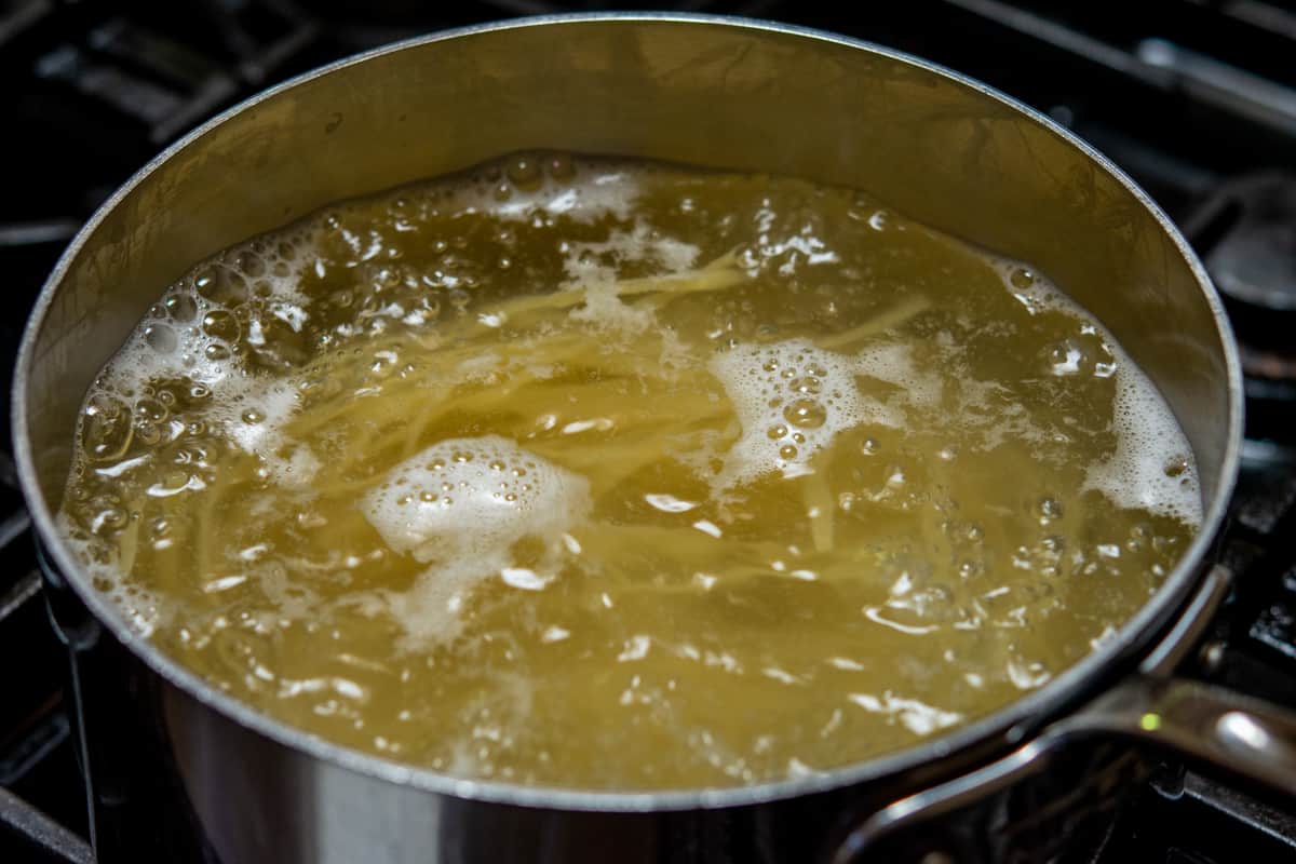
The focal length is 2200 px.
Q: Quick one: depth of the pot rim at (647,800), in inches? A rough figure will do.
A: ~14 in
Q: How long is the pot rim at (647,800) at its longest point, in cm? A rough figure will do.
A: ~20 cm
